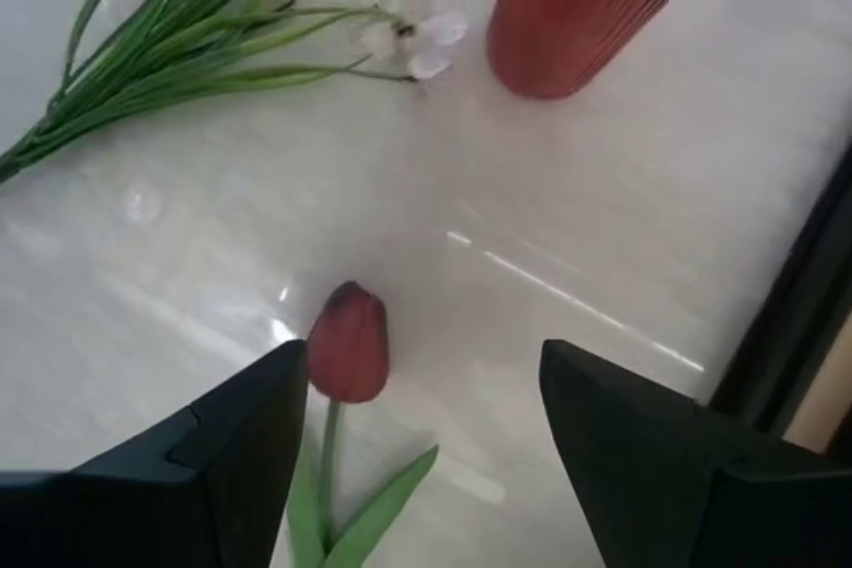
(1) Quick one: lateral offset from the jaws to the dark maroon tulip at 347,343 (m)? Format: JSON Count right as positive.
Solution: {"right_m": -0.027}
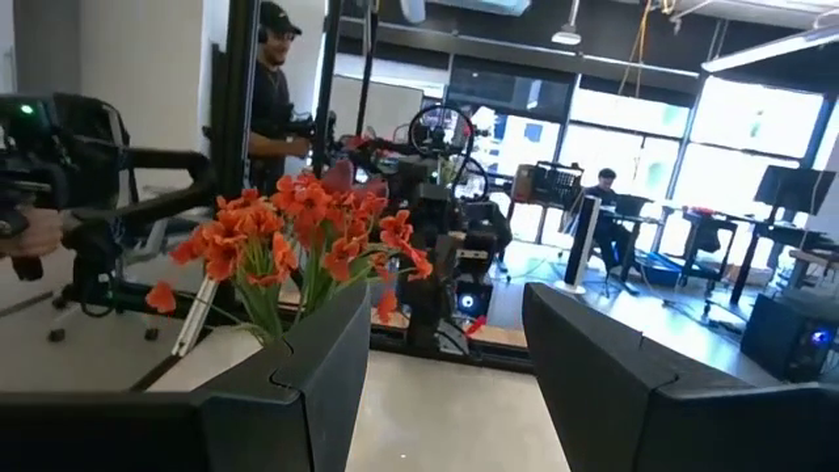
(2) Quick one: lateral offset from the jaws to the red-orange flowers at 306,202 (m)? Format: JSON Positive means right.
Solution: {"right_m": -0.114}
